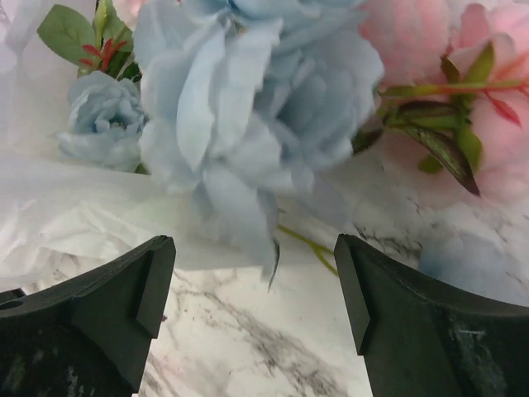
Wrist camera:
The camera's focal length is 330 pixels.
Operator: With respect to the picture, does the pale blue rose at (107, 95) head down or up to reach the pink artificial rose at (436, 190)?
Robot: down
Operator: For a robot that picked up the pink artificial rose at (436, 190), which way would it carry it to reach the pale blue rose at (107, 95), left or right in the frame?
Robot: left
